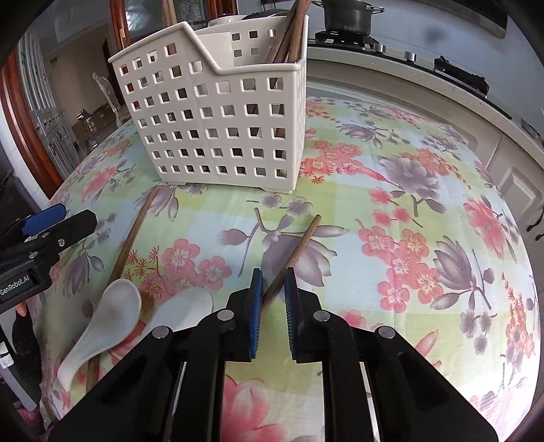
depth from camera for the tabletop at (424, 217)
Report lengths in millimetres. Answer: 157mm
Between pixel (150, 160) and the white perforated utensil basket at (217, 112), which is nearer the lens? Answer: The white perforated utensil basket at (217, 112)
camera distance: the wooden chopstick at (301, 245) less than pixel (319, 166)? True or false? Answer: True
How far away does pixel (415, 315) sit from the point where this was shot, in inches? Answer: 4.2in
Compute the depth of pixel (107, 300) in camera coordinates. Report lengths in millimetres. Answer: 116mm
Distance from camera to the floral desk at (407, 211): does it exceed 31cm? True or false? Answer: False
